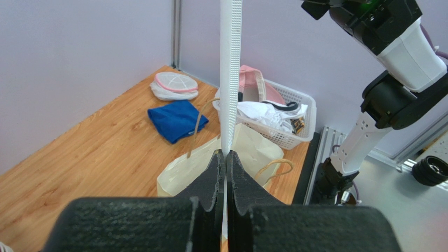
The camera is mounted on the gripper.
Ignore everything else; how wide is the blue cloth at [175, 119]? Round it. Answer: 0.16 m
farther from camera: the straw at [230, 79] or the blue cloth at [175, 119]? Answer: The blue cloth
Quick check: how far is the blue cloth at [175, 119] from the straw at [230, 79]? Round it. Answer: 0.67 m
